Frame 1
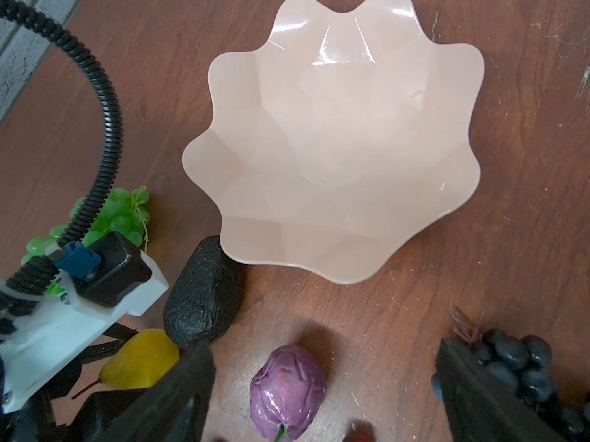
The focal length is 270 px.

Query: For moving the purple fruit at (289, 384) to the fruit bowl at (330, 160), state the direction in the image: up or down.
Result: up
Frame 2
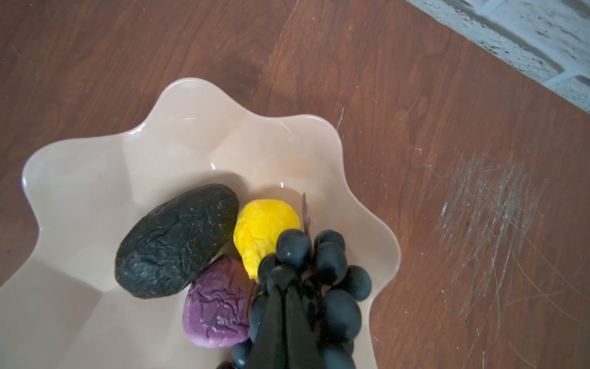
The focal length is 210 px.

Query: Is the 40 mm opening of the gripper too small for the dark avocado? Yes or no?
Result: Yes
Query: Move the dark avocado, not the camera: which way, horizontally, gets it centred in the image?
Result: right
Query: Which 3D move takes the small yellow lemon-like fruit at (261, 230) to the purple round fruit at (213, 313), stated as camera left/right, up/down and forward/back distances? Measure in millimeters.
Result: 30 left, then 48 down, then 14 back
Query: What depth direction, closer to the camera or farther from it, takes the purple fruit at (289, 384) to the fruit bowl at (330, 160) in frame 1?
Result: farther
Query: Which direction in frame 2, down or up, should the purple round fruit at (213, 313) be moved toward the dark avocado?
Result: up
